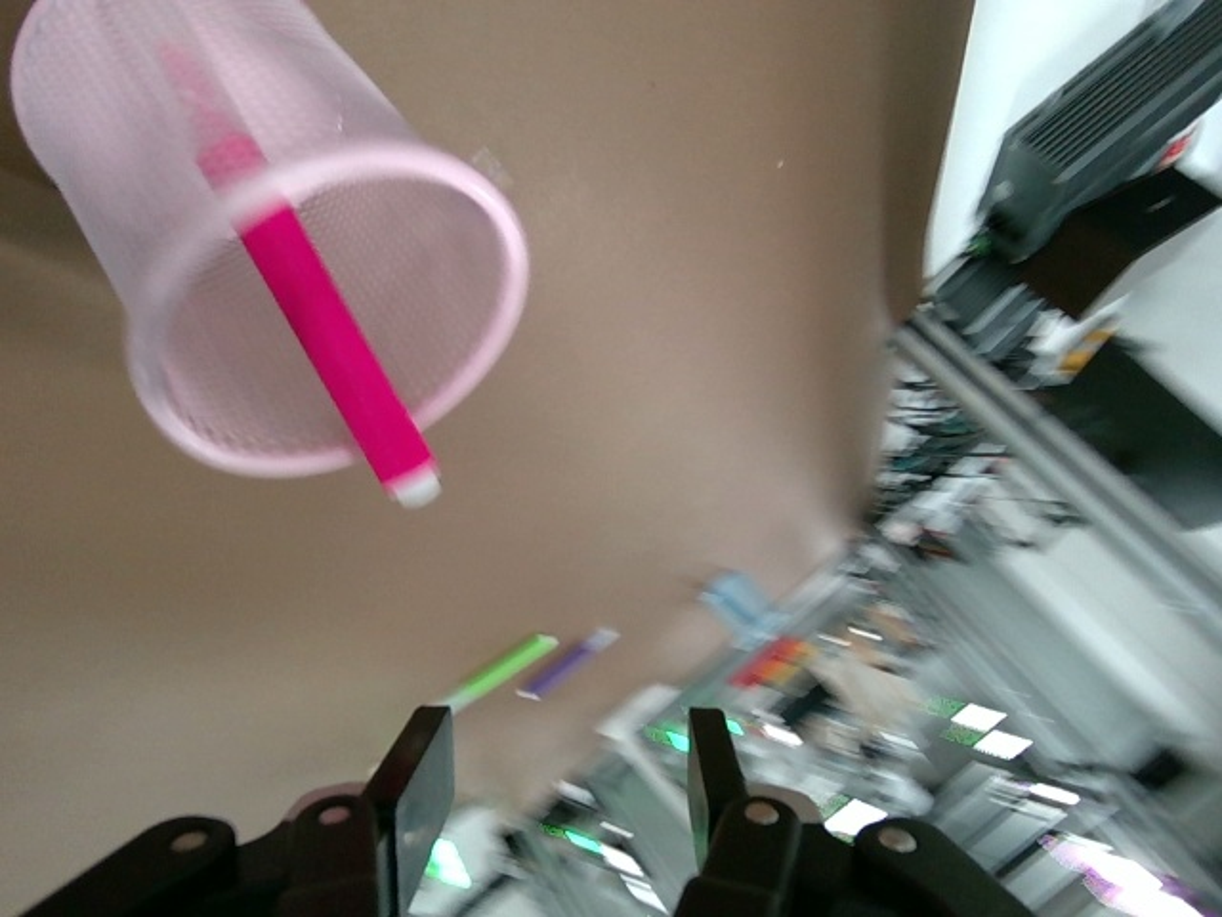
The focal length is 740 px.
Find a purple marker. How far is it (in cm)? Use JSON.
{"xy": [554, 677], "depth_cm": 95.9}
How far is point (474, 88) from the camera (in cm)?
25.4
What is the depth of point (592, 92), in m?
0.288
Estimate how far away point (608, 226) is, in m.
0.355
